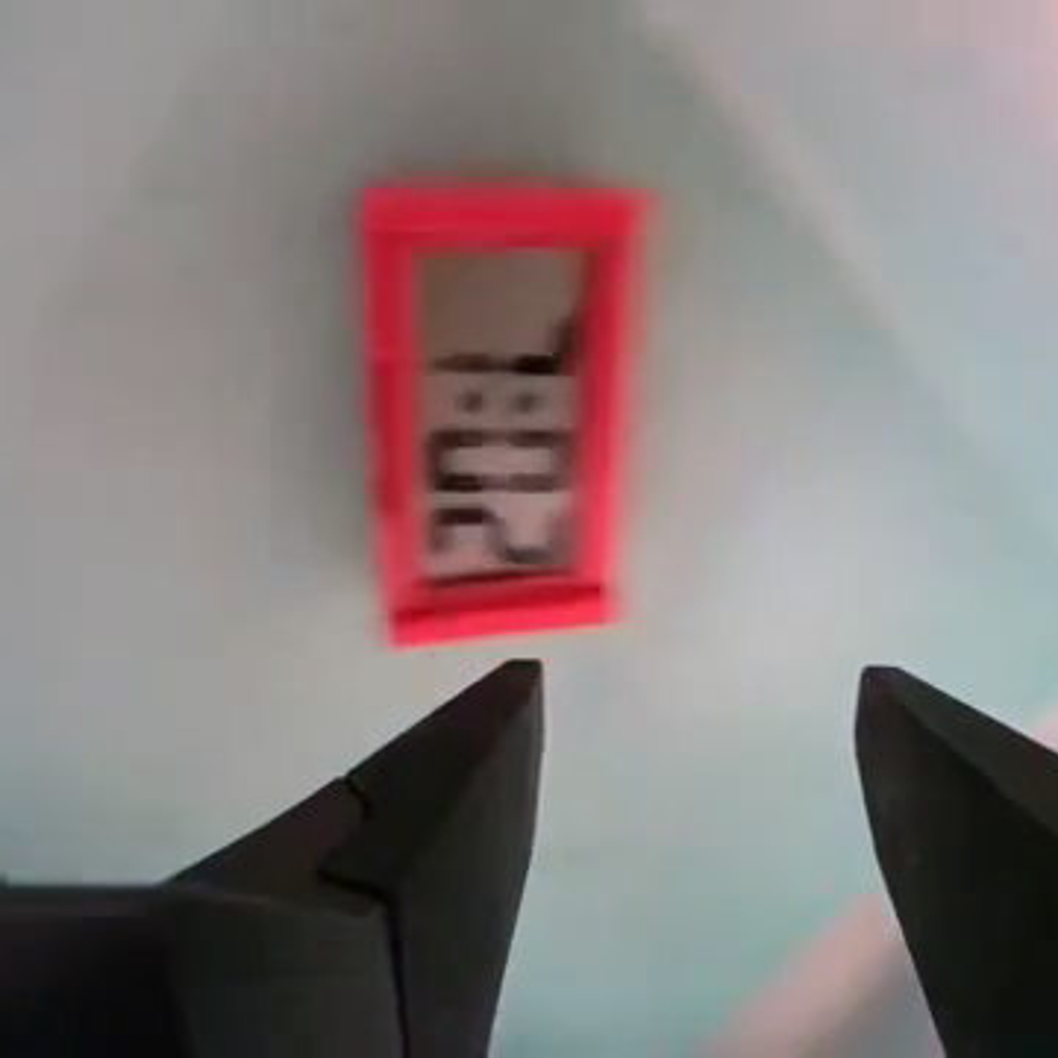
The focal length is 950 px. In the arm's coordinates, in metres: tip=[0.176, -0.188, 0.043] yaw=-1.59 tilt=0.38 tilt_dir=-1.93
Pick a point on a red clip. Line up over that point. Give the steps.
Red clip: at (504, 409)
Going straight down, the gripper lands at: (580, 552)
Error right in the image ≈ -0.010 m
Error up in the image ≈ 0.024 m
Image right, in the arm's axes = (cos(yaw), sin(yaw)) = (cos(-1.59), sin(-1.59)) = (-0.019, -1.000)
Image up, in the arm's axes = (-sin(yaw), cos(yaw)) = (1.000, -0.019)
Move = error right * image right + error up * image up = -0.010 * (-0.019, -1.000) + 0.024 * (1.000, -0.019) = (0.024, 0.010) m
New position = tip + move = (0.176, -0.188) + (0.024, 0.010) = (0.200, -0.178) m
Distance to move = sqrt(0.024^2 + 0.010^2) = 0.026 m
Already lined up (within 0.02 m)? 0.026 >= 0.02, so no
